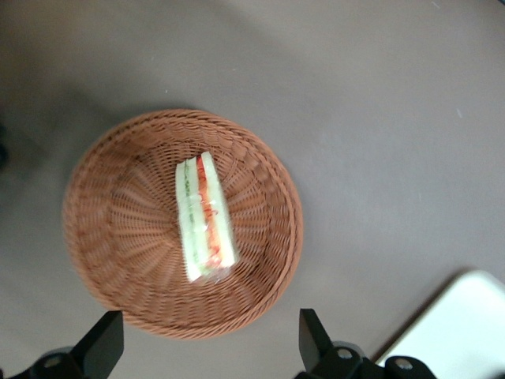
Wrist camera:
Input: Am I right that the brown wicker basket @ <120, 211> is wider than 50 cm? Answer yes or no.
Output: No
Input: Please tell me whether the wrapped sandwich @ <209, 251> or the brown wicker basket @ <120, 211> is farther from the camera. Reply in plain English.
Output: Between the wrapped sandwich @ <209, 251> and the brown wicker basket @ <120, 211>, the object deeper in the scene is the brown wicker basket.
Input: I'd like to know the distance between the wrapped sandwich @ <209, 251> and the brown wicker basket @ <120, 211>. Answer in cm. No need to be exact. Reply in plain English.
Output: In the real scene, the wrapped sandwich @ <209, 251> and the brown wicker basket @ <120, 211> are separated by 17 cm, point to point.
